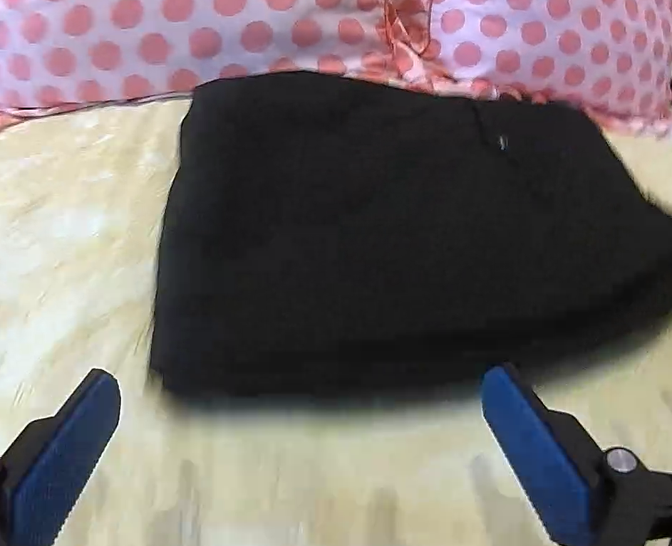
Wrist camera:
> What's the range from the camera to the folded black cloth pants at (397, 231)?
Depth: 21.8 centimeters.
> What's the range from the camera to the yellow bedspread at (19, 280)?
Depth: 19.7 centimeters.
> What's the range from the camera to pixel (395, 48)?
Depth: 39.0 centimeters.
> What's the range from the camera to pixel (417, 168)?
Depth: 25.5 centimeters.
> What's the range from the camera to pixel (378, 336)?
Depth: 16.6 centimeters.
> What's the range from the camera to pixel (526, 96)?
Depth: 42.2 centimeters.
